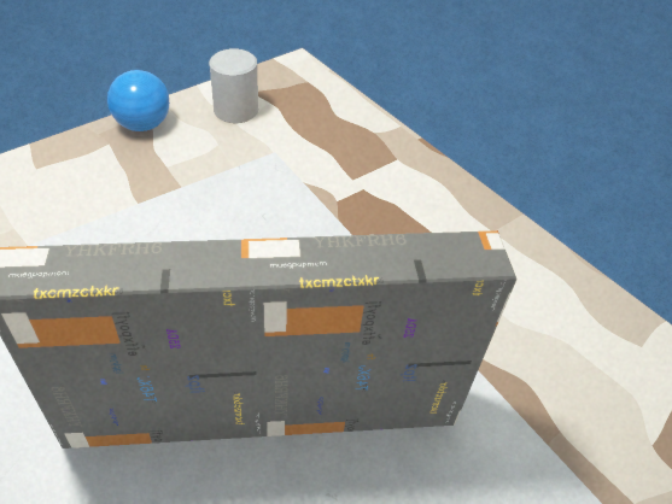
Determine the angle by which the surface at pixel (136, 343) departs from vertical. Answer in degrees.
0
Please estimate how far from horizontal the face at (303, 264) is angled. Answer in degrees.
0
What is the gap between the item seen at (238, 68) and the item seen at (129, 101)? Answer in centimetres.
3
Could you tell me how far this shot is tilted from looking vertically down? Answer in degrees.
42
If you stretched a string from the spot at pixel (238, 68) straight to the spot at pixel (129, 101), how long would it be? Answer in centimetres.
7
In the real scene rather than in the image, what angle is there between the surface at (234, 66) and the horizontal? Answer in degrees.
2
